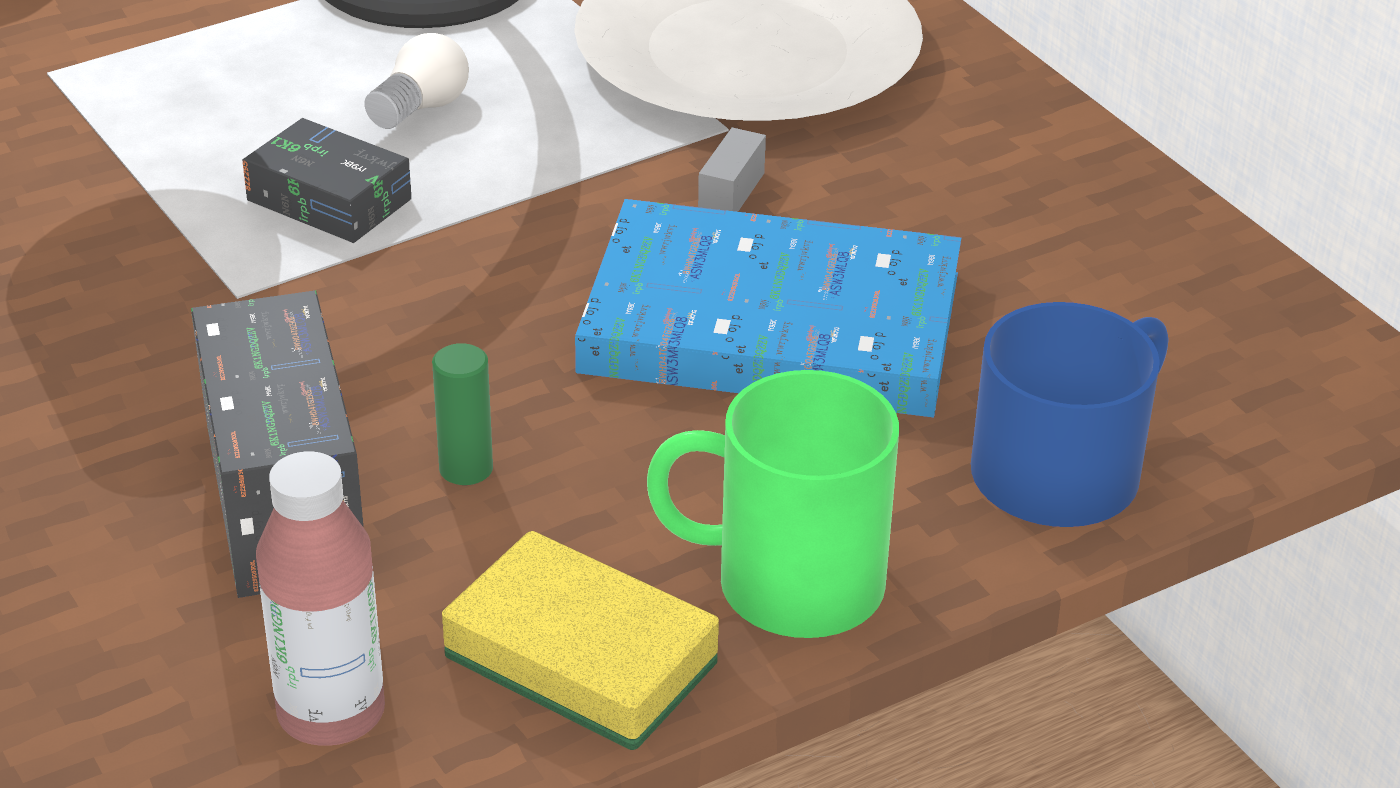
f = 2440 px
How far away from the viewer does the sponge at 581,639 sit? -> The photo places the sponge at 581,639 at a depth of 1.11 m.
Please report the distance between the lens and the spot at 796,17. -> The z-distance from the camera to the spot at 796,17 is 1.60 m.
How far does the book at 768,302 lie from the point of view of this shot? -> The book at 768,302 appears at a camera distance of 1.32 m.
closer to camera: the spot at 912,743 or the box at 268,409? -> Between the box at 268,409 and the spot at 912,743, the nearer to the camera turns out to be the box at 268,409.
